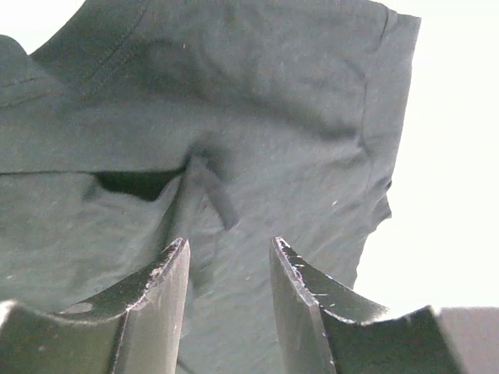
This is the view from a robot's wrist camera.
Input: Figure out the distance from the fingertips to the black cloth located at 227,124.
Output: 6.8 centimeters.
